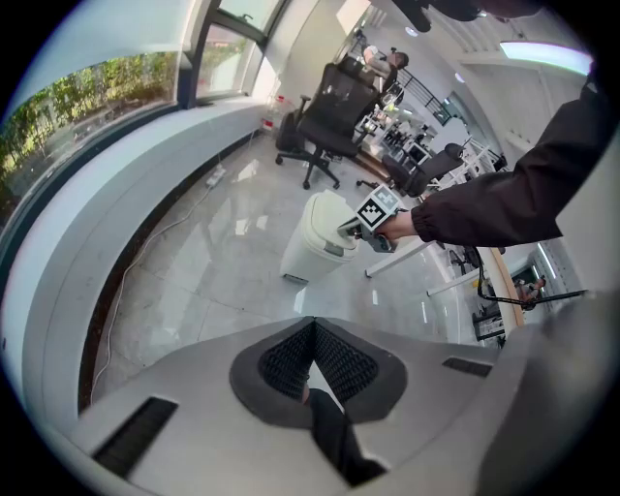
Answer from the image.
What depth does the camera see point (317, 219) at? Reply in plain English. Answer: The camera sees point (317, 219) at a depth of 0.472 m.
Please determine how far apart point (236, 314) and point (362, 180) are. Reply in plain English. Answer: The real-world distance between point (236, 314) and point (362, 180) is approximately 1.833 m.
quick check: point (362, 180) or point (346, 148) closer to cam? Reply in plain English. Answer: Checking point (362, 180) against point (346, 148), the one with less depth is point (346, 148).
